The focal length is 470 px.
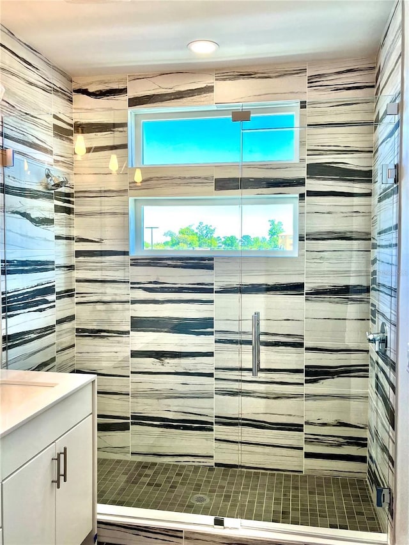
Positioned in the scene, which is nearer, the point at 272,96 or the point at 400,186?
the point at 400,186

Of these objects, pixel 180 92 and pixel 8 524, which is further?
pixel 180 92

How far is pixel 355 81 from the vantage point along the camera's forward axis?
100 inches

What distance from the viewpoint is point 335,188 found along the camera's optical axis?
210 centimetres

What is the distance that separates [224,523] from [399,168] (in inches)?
68.7

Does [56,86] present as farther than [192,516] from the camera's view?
Yes

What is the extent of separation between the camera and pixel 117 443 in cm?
247

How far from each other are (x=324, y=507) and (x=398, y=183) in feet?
4.87

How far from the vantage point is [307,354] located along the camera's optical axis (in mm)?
2176

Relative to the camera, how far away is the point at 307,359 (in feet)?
7.14

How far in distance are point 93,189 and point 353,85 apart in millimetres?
1509

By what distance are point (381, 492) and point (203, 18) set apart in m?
2.29

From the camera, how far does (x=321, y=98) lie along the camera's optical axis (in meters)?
2.56

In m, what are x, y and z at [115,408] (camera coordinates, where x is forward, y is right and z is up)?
(2.49, -0.47, -0.73)

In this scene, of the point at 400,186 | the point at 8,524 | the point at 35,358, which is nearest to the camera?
the point at 8,524

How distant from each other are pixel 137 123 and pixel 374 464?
2.15 m

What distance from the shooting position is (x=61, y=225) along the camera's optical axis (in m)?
2.47

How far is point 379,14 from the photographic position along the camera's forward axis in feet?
6.84

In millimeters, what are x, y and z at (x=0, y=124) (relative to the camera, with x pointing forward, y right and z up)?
(2174, -951, 688)

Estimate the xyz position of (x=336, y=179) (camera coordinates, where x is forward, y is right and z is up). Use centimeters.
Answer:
(210, 59, 42)

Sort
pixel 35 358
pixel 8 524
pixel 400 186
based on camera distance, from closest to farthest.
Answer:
pixel 8 524, pixel 400 186, pixel 35 358

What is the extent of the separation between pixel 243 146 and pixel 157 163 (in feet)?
1.66

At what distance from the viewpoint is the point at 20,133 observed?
228 centimetres
